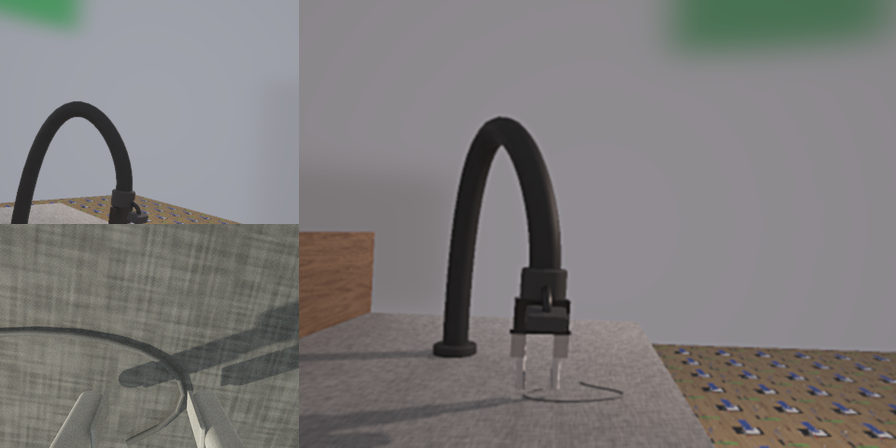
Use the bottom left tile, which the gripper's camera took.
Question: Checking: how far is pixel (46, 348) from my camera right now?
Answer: Roughly 126 mm.

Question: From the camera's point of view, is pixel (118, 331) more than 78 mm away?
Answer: Yes.

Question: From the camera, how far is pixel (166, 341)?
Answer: Roughly 126 mm.

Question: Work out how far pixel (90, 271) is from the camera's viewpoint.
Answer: Roughly 117 mm.

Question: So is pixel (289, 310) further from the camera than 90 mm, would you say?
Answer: Yes.

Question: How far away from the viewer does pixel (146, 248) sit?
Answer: Roughly 115 mm.

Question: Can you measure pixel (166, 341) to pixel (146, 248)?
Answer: Roughly 48 mm.

